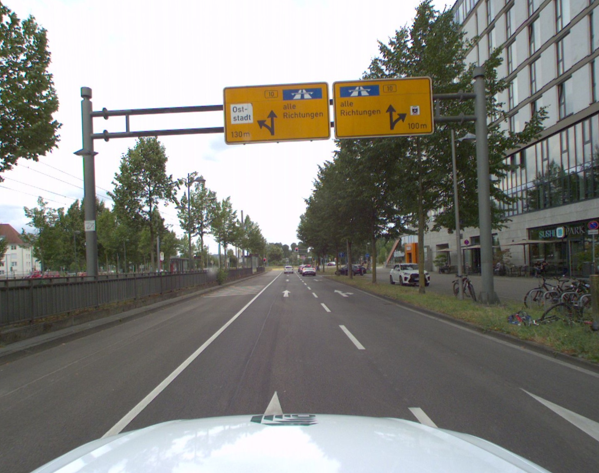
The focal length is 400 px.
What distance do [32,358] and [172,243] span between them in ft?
173

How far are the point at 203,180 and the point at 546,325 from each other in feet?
61.4

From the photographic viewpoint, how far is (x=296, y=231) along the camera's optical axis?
66.2m

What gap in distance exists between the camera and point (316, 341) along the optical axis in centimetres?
776

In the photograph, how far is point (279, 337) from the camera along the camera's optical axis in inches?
324

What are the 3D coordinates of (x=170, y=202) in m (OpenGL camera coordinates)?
(-5.82, 1.48, -17.56)

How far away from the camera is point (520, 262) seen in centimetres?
3333

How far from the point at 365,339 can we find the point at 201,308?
838 cm

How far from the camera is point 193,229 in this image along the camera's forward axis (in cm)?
2719

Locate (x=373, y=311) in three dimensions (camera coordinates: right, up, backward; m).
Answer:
(2.41, -2.48, -13.19)

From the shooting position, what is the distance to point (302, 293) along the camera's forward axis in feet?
71.2

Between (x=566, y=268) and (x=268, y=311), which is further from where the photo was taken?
(x=566, y=268)

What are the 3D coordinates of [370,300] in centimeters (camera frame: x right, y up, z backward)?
(301, -276, -1722)

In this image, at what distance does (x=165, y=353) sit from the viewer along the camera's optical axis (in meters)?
6.74

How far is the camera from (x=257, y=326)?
383 inches

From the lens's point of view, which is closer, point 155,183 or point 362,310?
point 362,310

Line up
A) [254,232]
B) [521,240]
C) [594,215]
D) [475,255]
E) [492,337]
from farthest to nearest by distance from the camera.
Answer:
[254,232]
[475,255]
[521,240]
[594,215]
[492,337]

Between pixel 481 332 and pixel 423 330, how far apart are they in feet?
3.99

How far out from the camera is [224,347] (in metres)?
7.15

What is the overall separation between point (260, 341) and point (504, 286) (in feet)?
63.4

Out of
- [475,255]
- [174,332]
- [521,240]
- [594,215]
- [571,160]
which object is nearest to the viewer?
[174,332]

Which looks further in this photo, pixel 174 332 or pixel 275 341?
pixel 174 332

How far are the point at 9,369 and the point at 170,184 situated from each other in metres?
12.7
